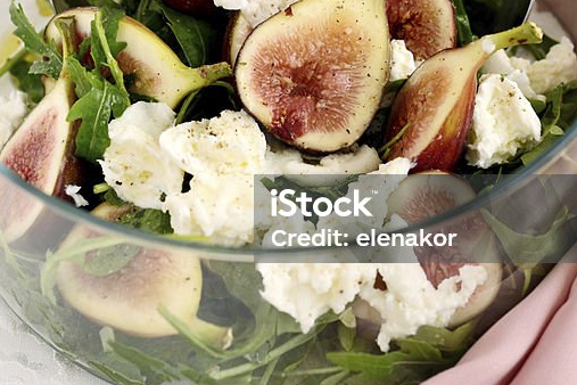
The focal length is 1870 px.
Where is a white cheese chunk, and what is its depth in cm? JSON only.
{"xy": [418, 299], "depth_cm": 48.1}
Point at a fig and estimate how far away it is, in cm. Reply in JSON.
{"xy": [320, 65], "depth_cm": 53.8}
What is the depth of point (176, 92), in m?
0.534
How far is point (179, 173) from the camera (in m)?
0.500
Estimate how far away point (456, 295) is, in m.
0.491
